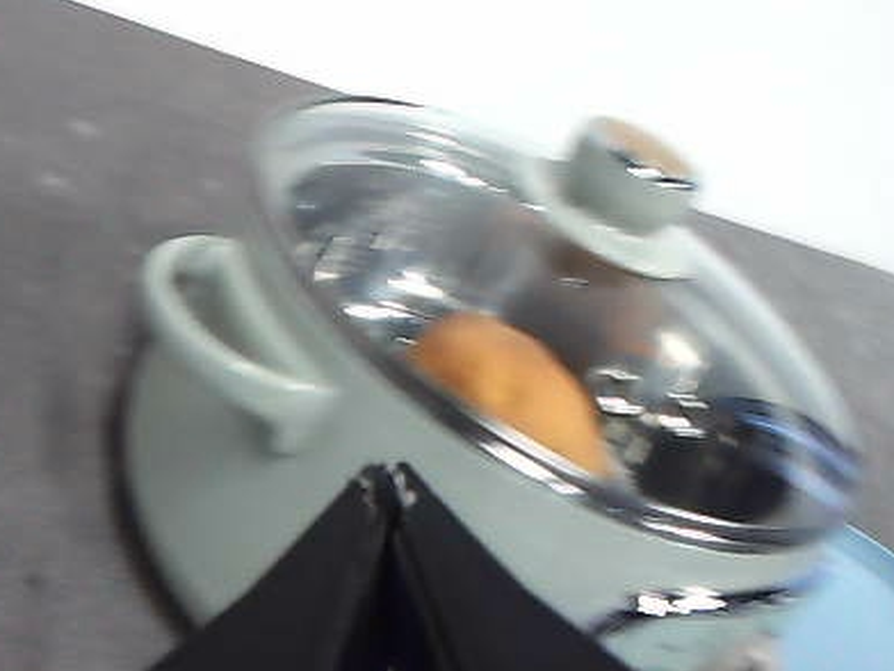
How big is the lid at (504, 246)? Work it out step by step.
Real size ≈ 23.6 cm
Opposite edges: (310, 105), (849, 497)
Size in the image = √((849 - 310)² + (497 - 105)²) = 666 px
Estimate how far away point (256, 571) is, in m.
0.304
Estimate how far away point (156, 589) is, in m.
0.357
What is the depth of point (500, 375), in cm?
37.1
